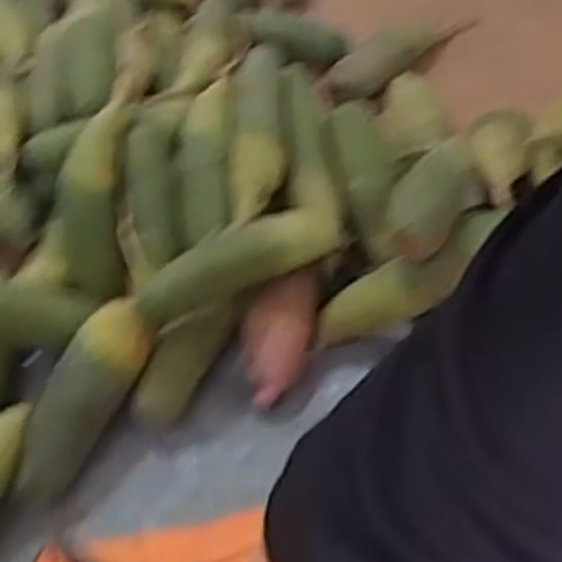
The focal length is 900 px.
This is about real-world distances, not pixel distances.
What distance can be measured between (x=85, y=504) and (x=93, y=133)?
343mm

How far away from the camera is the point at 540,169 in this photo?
921 mm

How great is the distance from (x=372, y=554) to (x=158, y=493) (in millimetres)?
612

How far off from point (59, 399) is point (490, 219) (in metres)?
0.419

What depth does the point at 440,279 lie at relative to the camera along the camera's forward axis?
0.812m

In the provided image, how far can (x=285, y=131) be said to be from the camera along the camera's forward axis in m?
0.865

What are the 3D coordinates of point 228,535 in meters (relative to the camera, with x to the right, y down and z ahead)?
(-0.044, 0.209, 0.760)

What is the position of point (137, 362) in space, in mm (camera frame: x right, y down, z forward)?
(-126, 70, 791)

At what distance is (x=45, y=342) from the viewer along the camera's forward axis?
33.60 inches

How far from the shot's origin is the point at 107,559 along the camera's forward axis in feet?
2.461

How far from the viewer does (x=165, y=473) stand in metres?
0.802

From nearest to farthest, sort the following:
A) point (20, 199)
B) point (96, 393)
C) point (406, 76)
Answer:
point (96, 393), point (20, 199), point (406, 76)

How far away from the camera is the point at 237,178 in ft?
2.797

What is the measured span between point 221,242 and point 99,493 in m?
0.244

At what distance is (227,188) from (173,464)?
25.8 cm

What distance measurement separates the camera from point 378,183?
0.888m

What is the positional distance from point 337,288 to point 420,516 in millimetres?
669

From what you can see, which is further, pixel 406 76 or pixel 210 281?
pixel 406 76

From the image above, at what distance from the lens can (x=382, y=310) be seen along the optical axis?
0.824 metres

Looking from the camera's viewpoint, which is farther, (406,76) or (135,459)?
(406,76)

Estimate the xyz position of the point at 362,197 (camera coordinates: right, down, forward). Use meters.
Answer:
(0.079, -0.082, 0.882)

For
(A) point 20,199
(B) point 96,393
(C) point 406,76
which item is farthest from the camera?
(C) point 406,76
